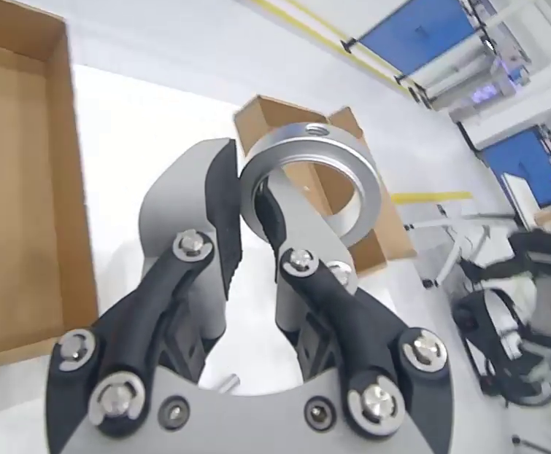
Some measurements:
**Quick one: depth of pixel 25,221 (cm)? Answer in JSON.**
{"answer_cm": 31}

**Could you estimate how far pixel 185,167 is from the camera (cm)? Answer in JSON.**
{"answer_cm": 11}

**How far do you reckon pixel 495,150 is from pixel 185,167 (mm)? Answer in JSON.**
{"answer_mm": 5831}

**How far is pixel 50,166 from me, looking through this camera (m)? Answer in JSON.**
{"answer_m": 0.34}

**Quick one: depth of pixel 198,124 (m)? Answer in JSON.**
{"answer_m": 0.55}

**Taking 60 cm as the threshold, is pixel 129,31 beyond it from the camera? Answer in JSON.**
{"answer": true}

